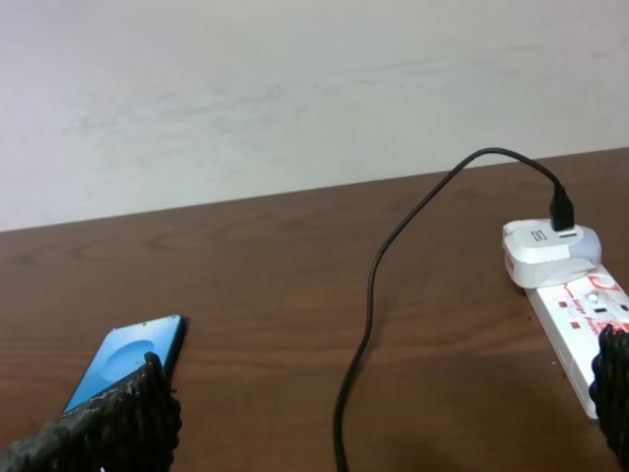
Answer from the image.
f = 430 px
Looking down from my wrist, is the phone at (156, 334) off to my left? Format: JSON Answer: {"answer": true}
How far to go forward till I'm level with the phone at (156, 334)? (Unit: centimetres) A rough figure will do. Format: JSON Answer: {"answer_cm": 24}
